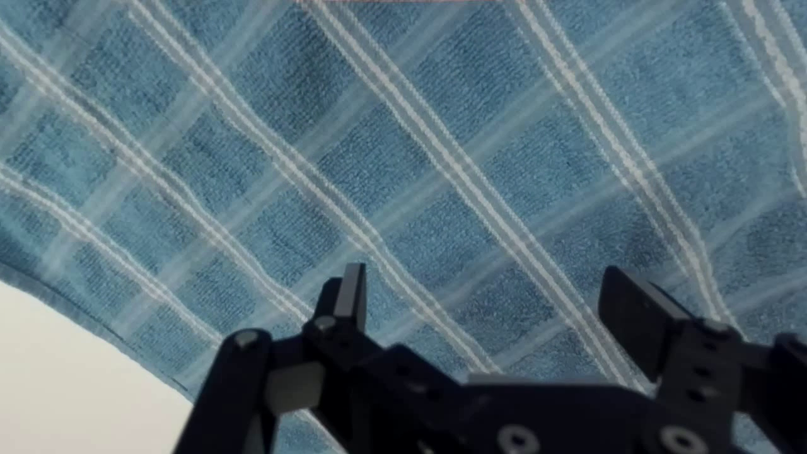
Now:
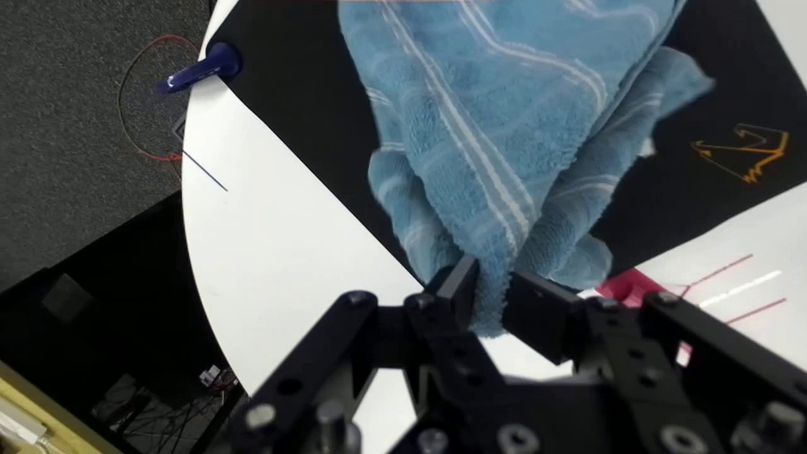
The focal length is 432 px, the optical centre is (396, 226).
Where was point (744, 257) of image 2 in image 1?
out of view
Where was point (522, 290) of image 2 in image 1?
on the gripper
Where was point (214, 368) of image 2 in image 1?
out of view
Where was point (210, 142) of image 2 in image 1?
out of view
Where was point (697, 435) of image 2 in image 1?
on the gripper
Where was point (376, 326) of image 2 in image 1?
on the gripper
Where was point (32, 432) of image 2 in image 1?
out of view
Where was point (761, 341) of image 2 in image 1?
out of view
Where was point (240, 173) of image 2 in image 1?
out of view
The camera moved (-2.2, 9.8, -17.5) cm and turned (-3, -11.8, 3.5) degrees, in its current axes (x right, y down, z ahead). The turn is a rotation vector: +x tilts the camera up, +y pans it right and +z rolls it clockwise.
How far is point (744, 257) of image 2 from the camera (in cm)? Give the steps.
Same point in image 1: out of view, so can't triangulate
Depth ≈ 39.6 cm
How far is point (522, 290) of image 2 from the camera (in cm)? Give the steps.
Same point in image 1: it moves with the camera, so can't triangulate
Depth ≈ 14.9 cm
